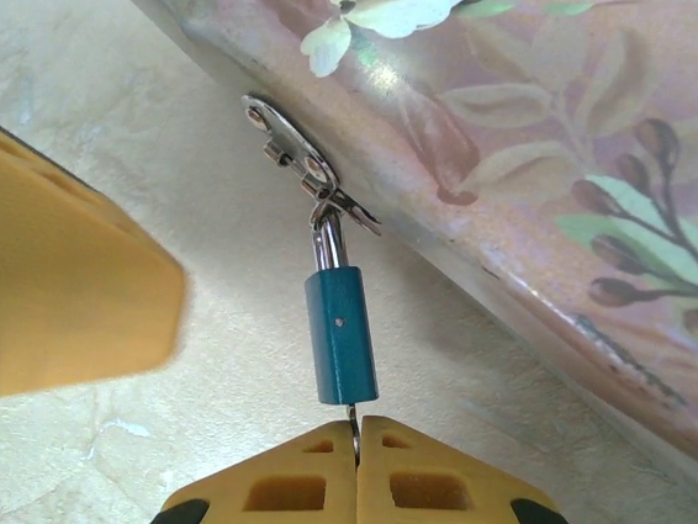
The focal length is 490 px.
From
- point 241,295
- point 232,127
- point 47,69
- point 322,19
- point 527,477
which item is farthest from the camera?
point 47,69

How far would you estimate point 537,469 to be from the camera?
11.6cm

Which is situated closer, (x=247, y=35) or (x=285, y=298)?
(x=247, y=35)

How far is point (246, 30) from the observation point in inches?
2.89

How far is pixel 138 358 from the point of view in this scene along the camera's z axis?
0.258 ft

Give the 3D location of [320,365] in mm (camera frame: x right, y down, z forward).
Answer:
(-5, 19, 88)

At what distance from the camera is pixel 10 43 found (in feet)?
0.866

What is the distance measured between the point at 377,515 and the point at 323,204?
5.4 cm

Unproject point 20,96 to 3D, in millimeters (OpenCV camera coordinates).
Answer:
(-165, -83, 246)

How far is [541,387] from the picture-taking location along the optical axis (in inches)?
4.75

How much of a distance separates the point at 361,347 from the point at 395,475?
2.2cm

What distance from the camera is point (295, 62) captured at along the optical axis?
6.8 cm

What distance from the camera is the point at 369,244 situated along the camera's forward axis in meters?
0.150

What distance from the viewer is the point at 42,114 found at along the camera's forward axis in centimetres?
23.4

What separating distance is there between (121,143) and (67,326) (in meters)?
0.155

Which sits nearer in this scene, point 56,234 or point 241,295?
point 56,234

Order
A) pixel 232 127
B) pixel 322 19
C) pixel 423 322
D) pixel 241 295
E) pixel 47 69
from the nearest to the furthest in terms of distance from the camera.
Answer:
pixel 322 19 → pixel 423 322 → pixel 241 295 → pixel 232 127 → pixel 47 69

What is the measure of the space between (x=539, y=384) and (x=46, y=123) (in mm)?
241

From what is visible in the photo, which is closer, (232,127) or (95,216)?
(95,216)

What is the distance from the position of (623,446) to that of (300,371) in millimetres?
87

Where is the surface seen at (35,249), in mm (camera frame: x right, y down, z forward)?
(-47, -2, 73)

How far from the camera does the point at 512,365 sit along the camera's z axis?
0.125m

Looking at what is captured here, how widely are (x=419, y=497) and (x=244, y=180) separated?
0.429 feet
